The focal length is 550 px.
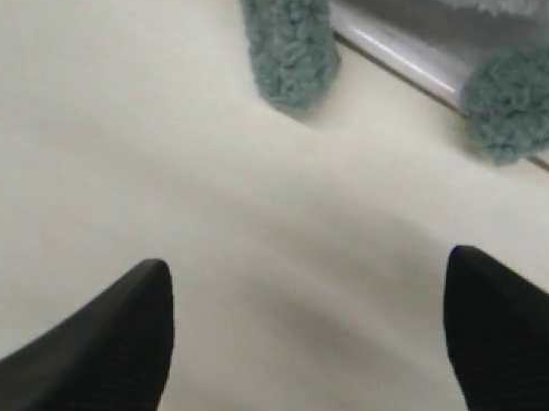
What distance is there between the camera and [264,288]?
19.7cm

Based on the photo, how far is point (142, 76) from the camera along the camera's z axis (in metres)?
0.198

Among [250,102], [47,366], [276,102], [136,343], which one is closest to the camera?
[47,366]

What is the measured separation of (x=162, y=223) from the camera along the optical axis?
0.200m

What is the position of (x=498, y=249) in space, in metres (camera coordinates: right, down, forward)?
(0.075, 0.015, 0.183)

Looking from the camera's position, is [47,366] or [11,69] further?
[11,69]

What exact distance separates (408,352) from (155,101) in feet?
0.411

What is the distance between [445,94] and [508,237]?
0.052 m

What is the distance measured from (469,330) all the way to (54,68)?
0.170 meters

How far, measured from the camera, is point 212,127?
0.640 feet

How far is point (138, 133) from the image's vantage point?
0.199 metres

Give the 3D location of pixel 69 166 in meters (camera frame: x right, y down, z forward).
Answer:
(-0.076, -0.015, 0.204)

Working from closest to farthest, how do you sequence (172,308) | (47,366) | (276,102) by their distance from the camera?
(47,366) < (172,308) < (276,102)

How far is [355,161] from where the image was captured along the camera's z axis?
18.8cm

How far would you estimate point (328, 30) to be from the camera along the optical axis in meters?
0.147

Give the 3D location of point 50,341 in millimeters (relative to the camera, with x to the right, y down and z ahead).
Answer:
(-33, 20, 84)

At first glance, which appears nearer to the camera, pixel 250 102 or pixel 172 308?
pixel 172 308

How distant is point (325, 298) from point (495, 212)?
6.4cm

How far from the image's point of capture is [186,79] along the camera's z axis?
0.195 meters

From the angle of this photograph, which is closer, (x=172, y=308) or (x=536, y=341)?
(x=536, y=341)

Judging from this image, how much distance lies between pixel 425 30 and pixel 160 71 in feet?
0.309

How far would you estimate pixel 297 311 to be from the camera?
0.641 ft
